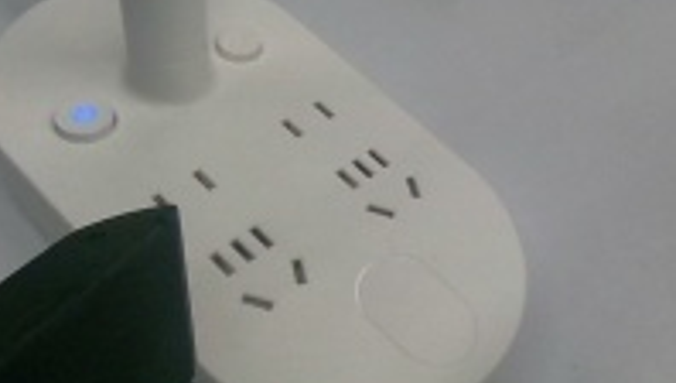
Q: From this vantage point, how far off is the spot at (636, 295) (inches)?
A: 9.5 inches
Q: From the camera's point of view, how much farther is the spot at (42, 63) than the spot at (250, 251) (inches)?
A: 1.2 inches
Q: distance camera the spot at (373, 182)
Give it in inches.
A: 8.6 inches
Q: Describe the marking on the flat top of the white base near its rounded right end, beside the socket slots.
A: A thin raised oval outline
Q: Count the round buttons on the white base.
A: There are two round buttons on the white base.
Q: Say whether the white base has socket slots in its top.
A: Yes, the white base has dark socket slots in its top.
